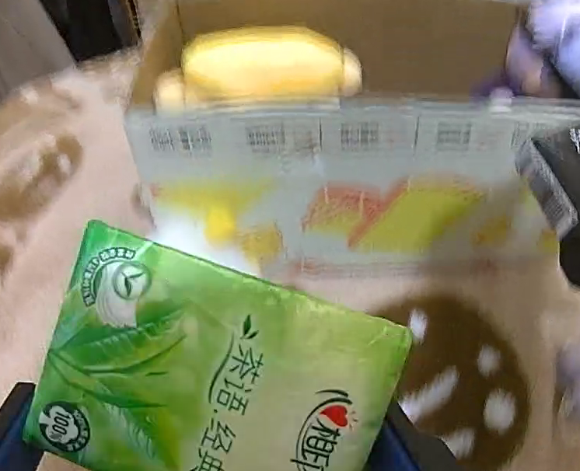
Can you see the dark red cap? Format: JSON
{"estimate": false}
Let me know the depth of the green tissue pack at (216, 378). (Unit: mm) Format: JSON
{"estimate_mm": 87}
